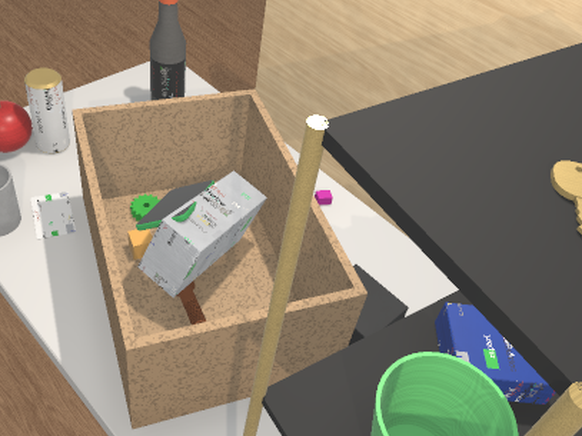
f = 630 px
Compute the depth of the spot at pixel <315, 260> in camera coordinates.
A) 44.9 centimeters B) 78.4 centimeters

B)

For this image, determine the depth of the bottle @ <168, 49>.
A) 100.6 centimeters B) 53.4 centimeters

A)

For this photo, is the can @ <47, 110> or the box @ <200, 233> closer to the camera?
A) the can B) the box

B)

